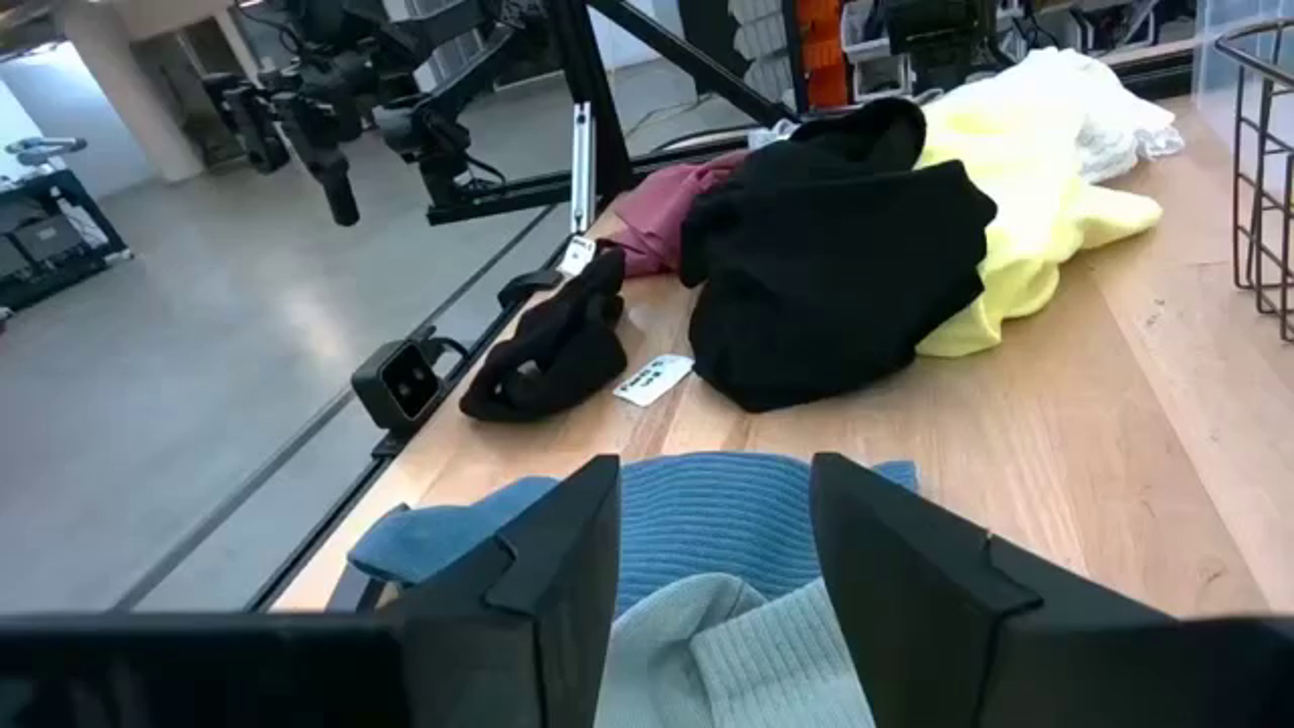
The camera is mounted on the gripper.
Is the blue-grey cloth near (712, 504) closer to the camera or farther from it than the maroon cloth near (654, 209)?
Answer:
Closer.
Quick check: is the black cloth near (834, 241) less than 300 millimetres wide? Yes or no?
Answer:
Yes.
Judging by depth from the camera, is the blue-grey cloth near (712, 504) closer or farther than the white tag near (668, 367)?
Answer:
Closer.
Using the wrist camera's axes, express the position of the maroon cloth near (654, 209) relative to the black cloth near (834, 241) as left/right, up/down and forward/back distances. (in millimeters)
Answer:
Left 94 millimetres, up 63 millimetres, forward 191 millimetres.
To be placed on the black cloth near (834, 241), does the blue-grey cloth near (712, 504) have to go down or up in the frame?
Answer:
Up.
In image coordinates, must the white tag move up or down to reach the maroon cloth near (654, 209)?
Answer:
Up.
